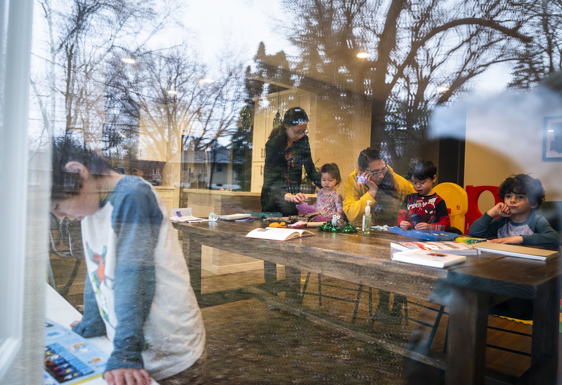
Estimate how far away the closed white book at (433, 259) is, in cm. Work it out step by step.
Opposite edges: (393, 253), (461, 262)
Physical size ≈ 18.0 cm
Apparent size = √((461 − 393)² + (262 − 253)²) = 69 px
Focal length ≈ 350 px
Depth = focal length × physical size ÷ apparent size = 350 × 18.0 ÷ 69 = 91.3 cm
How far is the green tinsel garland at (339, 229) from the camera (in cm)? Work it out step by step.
Opposite edges: (317, 227), (357, 232)
Physical size ≈ 17.9 cm
Apparent size = √((357 − 317)² + (232 − 227)²) = 40 px
Depth = focal length × physical size ÷ apparent size = 350 × 17.9 ÷ 40 = 156.6 cm
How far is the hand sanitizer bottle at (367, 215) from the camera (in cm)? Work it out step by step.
Opposite edges: (367, 200), (366, 234)
Physical size ≈ 14.3 cm
Apparent size = √((367 − 366)² + (234 − 200)²) = 34 px
Depth = focal length × physical size ÷ apparent size = 350 × 14.3 ÷ 34 = 147.2 cm
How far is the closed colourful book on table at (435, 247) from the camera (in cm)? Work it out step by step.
Opposite edges: (390, 243), (477, 249)
Physical size ≈ 26.4 cm
Apparent size = √((477 − 390)² + (249 − 243)²) = 87 px
Depth = focal length × physical size ÷ apparent size = 350 × 26.4 ÷ 87 = 106.2 cm
